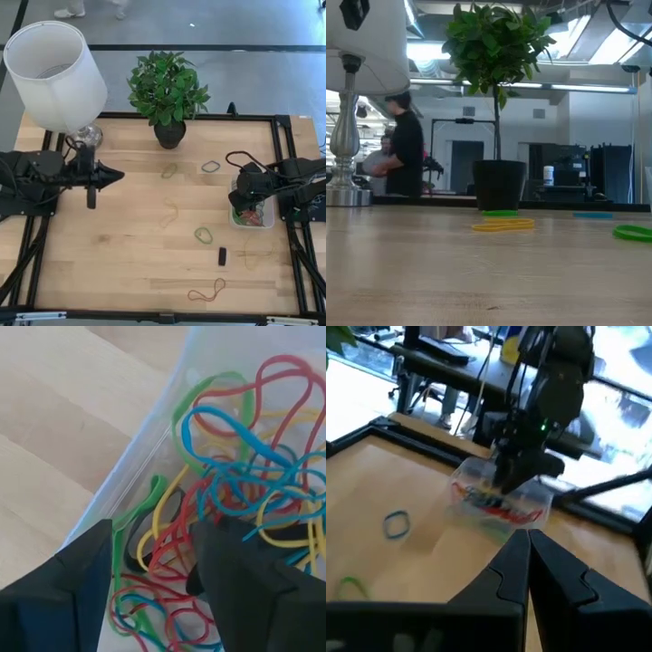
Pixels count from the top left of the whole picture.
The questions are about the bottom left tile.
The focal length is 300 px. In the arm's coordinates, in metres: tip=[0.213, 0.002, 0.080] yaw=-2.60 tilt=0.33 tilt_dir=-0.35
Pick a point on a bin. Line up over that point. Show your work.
Bin: pixel (137, 453)
Where the gripper would land: (169, 507)
Error right in the picture ≈ -0.023 m
Error up in the picture ≈ 0.033 m
Picture right, in the arm's axes = (cos(yaw), sin(yaw)) = (cos(-2.60), sin(-2.60)) = (-0.857, -0.516)
Picture up, in the arm's axes = (-sin(yaw), cos(yaw)) = (0.516, -0.857)
Move = error right * picture right + error up * picture up = -0.023 * (-0.857, -0.516) + 0.033 * (0.516, -0.857) = (0.037, -0.016) m
Target = tip + move = (0.213, 0.002) + (0.037, -0.016) = (0.250, -0.014) m
Length of the move = sqrt(0.037^2 + (-0.016)^2) = 0.040 m
Lined up already (within 0.02 m)? 0.040 >= 0.02, so no
